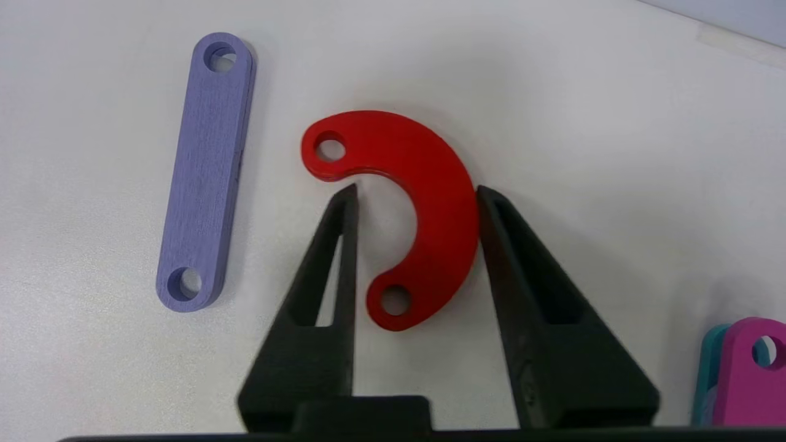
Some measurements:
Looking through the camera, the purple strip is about 121 millimeters away.
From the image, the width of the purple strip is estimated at 20 millimeters.
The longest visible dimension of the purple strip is 88 millimeters.
